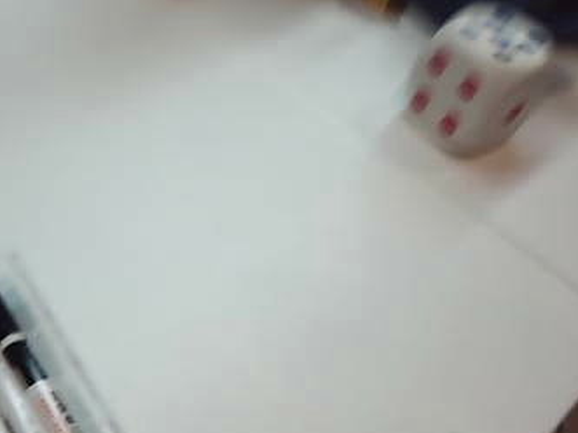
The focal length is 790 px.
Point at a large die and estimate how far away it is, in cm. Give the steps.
Pixel: (479, 77)
Endpoints: (431, 42), (526, 113)
Size in pixels = √((526 - 431)² + (113 - 42)²) = 119 px
Real size ≈ 9.5 cm
Distance from the camera = focal length · real size / size in pixels = 790 · 9.5 / 119 = 63.1 cm
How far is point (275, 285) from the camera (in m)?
0.509
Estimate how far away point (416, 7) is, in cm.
78.4
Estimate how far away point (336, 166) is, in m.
0.602
